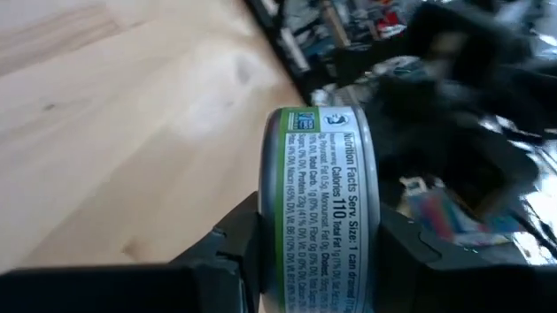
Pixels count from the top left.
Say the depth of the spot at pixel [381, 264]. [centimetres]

7.6 centimetres.

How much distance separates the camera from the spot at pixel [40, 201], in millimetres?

Depth: 187 millimetres.

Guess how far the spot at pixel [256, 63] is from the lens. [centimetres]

The depth is 55.2 centimetres.

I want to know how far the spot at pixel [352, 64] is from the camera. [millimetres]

It's 618 millimetres away.

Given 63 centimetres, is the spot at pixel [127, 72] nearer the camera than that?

Yes

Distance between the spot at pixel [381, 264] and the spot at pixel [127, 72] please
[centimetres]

I'd say 29.5 centimetres.

